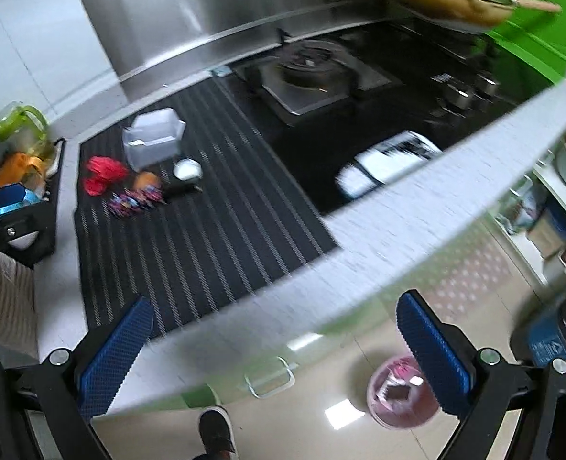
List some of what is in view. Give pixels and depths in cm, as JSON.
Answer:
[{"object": "pink bin", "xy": [402, 396], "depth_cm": 74.1}]

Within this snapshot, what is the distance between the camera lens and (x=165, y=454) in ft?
2.597

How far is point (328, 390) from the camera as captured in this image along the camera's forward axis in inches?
34.71

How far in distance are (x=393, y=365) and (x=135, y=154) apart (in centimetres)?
83.4

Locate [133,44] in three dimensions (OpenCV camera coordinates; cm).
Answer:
(-28.4, -35.0, 42.6)

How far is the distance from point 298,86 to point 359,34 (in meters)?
0.163

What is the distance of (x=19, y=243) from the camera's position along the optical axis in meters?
0.332

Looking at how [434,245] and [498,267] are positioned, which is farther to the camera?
[498,267]

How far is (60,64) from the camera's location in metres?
0.371

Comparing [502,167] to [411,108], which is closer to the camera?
[502,167]

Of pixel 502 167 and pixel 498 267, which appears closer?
pixel 502 167

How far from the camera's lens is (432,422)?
76.0 centimetres

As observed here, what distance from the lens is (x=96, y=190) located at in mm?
368

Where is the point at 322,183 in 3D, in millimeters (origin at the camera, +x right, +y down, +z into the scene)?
(46, -53, 336)

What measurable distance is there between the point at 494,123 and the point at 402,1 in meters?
0.329

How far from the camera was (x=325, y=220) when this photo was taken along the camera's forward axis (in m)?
0.316

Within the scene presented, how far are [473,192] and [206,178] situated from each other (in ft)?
1.122

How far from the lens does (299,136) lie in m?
0.380
